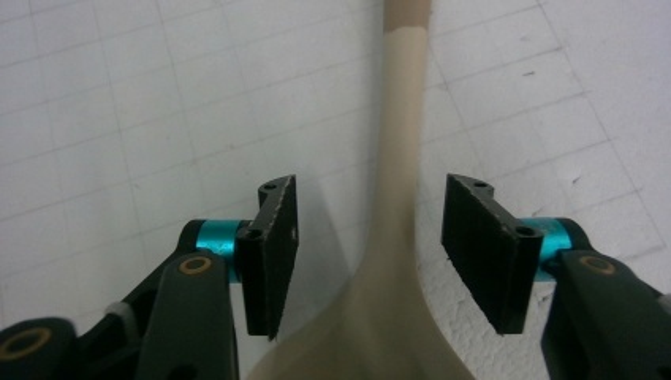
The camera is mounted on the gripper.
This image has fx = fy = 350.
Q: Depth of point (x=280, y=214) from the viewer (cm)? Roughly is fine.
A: Roughly 8 centimeters from the viewpoint.
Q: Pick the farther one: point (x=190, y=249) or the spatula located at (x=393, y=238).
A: The spatula located at (x=393, y=238), by depth.
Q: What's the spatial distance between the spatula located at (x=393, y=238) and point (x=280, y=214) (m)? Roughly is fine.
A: Best guess: 0.05 meters.
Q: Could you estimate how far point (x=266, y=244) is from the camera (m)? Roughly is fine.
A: I'd estimate 0.07 meters.
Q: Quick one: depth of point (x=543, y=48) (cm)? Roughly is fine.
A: The depth is 13 centimeters.
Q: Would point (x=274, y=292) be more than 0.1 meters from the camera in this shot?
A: no
